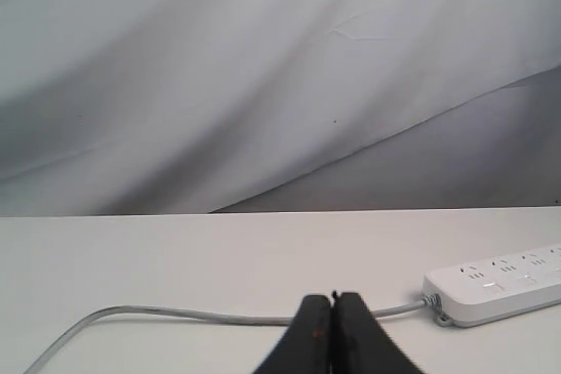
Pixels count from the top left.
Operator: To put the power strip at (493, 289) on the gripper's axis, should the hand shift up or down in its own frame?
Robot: down
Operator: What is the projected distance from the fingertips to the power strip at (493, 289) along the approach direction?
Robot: 34.0 centimeters
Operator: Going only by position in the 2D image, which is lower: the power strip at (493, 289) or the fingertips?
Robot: the fingertips
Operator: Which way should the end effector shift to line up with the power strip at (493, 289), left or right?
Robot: right
